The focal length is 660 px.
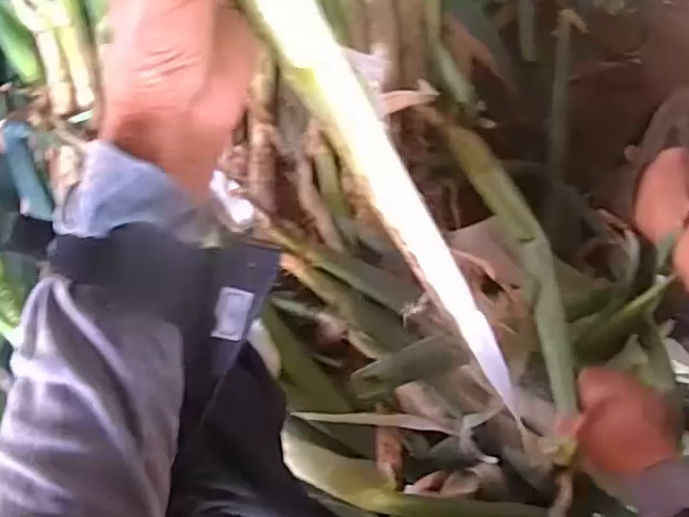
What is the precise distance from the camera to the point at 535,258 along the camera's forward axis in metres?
0.676

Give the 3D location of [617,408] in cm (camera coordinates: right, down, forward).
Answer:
(22.3, 11.7, 49.0)

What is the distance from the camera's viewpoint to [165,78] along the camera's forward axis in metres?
0.277

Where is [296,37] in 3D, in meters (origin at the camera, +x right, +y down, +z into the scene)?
(-0.024, -0.115, 0.327)

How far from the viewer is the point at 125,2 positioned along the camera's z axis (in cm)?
27.2

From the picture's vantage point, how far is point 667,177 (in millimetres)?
749

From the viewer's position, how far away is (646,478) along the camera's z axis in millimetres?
428

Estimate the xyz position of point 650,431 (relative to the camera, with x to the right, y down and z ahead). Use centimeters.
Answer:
(24.5, 13.1, 46.7)

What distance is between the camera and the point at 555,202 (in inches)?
30.64

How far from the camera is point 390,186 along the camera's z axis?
402 mm

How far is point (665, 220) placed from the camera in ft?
2.397

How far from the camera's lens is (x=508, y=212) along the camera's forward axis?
70.6 centimetres
